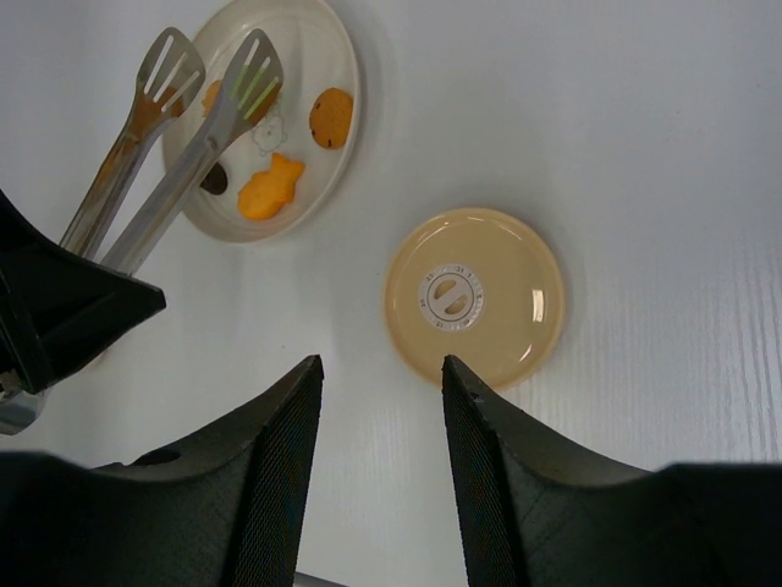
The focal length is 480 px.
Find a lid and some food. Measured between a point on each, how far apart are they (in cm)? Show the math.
Lid: pixel (473, 292), depth ≈ 29.7 cm
Food: pixel (330, 115), depth ≈ 34.6 cm
Offset in the image plane ≈ 16.0 cm
Depth offset = 34.6 − 29.7 = 4.9 cm
Straight-line distance = √(offset in the image plane² + depth offset²) = √(16.0² + 4.9²) = 16.7 cm
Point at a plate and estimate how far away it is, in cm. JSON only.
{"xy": [308, 36], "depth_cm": 36.2}
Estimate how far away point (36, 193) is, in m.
0.550
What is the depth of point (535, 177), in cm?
29.0
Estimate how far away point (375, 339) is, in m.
0.339
